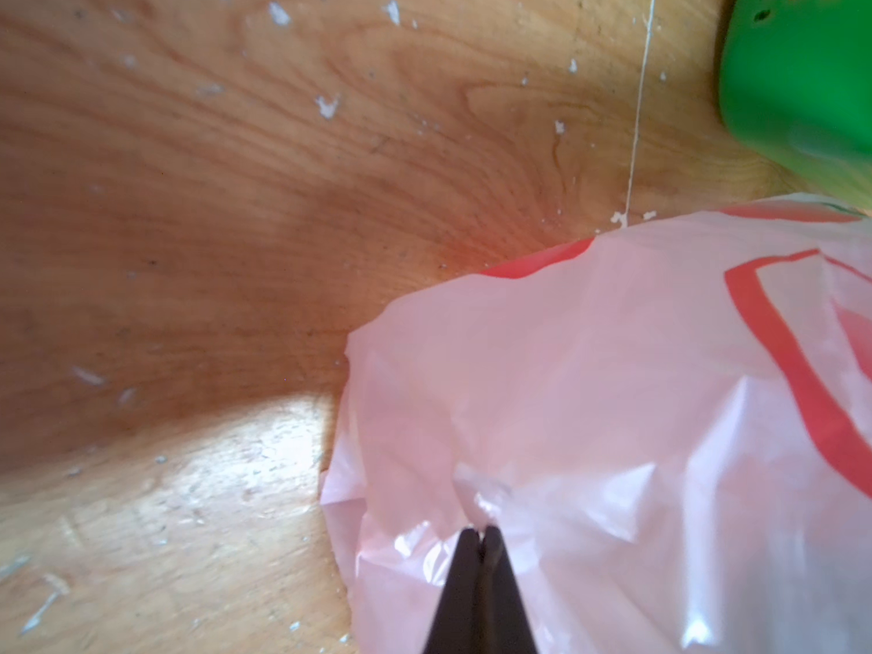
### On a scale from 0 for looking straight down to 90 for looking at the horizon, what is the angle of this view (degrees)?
around 35 deg

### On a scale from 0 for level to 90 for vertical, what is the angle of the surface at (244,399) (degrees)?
around 0 deg

